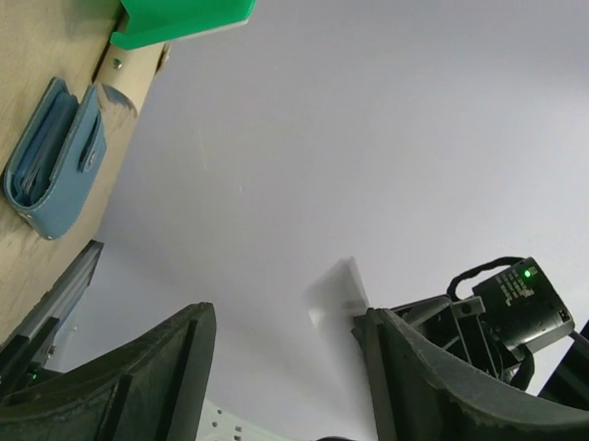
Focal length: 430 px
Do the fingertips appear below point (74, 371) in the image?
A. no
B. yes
A

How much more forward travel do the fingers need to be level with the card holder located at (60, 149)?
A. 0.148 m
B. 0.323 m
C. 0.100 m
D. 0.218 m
C

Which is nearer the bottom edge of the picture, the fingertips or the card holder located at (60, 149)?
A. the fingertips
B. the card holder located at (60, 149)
A

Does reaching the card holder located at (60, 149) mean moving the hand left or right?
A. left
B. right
A

